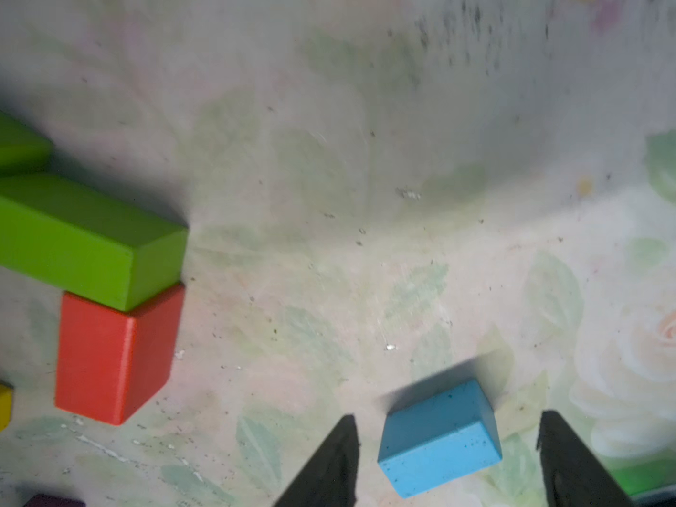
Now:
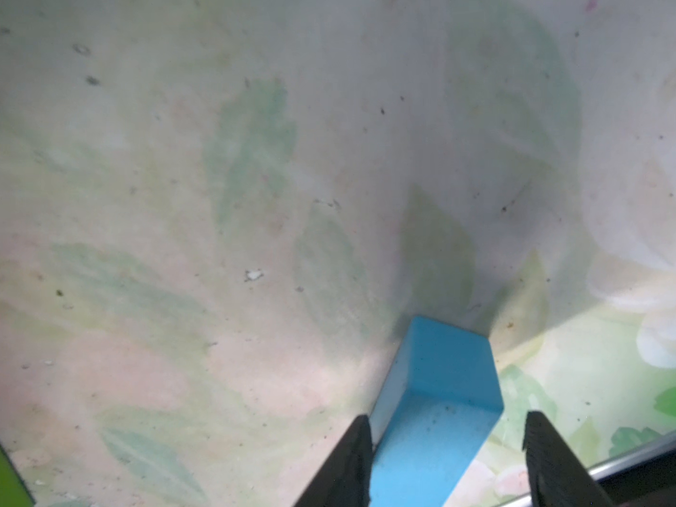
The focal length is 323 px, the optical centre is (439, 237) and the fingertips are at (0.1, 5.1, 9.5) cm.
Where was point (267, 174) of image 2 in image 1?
[422, 301]
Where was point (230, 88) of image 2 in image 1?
[422, 262]
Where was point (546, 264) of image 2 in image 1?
[549, 379]
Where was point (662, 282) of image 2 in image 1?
[610, 403]
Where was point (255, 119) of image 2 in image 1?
[428, 277]
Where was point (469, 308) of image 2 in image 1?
[501, 393]
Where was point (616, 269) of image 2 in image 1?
[586, 390]
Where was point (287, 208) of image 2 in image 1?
[424, 319]
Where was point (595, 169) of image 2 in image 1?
[585, 338]
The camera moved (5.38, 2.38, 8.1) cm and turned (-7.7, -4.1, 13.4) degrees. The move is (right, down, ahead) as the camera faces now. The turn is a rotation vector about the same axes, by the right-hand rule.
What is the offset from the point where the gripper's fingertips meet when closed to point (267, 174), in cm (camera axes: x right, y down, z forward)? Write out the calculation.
In image 1: (422, 301)
Lens distortion: small
Corrected for the turn = (422, 301) rotated by (7.7, 4.1, -13.4) degrees = (455, 257)
Disparity in x = 455 - 267 = 188 px
Pixels from centre = 455 - 439 = 16 px
Depth = (focal length * move right - pixels from centre * move ahead) / disparity = (323 * 5.38 - 16 * 8.1) / 188 = (1737.74 - 129.6) / 188 = 1608.14 / 188 = 8.6 cm
Right of the camera = (x - centre x) * depth / focal length = (267 - 439) * 8.6 / 323 = -4.6 cm
Down from the camera = (y - centre y) * depth / focal length = (174 - 237) * 8.6 / 323 = -1.7 cm
Offset = (right, down, depth) - fingertips = (-4.6, -1.7, 8.6) - (0.1, 5.1, 9.5) = (-4.7, -6.8, -0.9) cm
Between the fingers? no
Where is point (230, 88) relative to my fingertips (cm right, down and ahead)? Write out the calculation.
In image 1: (422, 262)
Lens distortion: small
Corrected for the turn = (422, 262) rotated by (7.7, 4.1, -13.4) degrees = (446, 219)
Disparity in x = 446 - 230 = 216 px
Pixels from centre = 446 - 439 = 7 px
Depth = (focal length * move right - pixels from centre * move ahead) / disparity = (323 * 5.38 - 7 * 8.1) / 216 = (1737.74 - 56.7) / 216 = 1681.04 / 216 = 7.8 cm
Right of the camera ≈ -5.1 cm
Down from the camera ≈ -3.4 cm
Offset = (right, down, depth) - fingertips = (-5.1, -3.4, 7.8) - (0.1, 5.1, 9.5) = (-5.2, -8.5, -1.7) cm
Between the fingers? no
